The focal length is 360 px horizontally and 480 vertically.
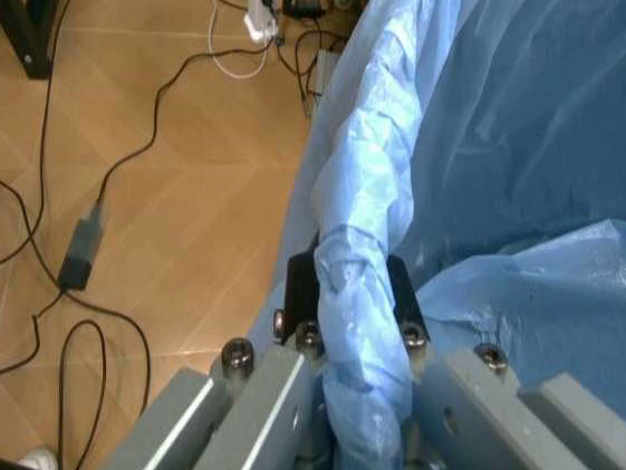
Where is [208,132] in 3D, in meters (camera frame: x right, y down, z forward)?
(-0.307, -0.227, 1.064)

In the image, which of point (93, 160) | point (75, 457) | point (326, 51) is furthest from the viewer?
point (326, 51)

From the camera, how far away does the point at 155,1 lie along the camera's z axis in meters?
1.213

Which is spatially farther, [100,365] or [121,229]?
[121,229]

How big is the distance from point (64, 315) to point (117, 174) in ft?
0.996

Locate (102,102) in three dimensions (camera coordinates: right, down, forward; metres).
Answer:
(-0.611, -0.289, 1.044)

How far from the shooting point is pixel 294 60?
1.214 meters

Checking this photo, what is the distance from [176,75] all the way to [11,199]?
505 millimetres

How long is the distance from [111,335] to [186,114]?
51.6 cm

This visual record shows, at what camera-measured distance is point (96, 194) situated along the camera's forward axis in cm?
94.1

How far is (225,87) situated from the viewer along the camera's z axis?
1.133 meters

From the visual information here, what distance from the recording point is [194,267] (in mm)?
915

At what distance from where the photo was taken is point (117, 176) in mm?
969

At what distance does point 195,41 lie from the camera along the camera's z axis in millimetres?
1178

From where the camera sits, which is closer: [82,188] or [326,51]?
[82,188]

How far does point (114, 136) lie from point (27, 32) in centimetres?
27.9

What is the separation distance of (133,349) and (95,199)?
1.082 feet

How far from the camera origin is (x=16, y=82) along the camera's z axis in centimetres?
102.3

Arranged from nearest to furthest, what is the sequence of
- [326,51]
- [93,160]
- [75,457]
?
1. [75,457]
2. [93,160]
3. [326,51]

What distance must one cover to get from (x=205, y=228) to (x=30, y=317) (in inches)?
16.50

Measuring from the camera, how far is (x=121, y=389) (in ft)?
2.591

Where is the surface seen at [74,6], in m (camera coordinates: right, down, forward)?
(-0.764, -0.549, 1.154)
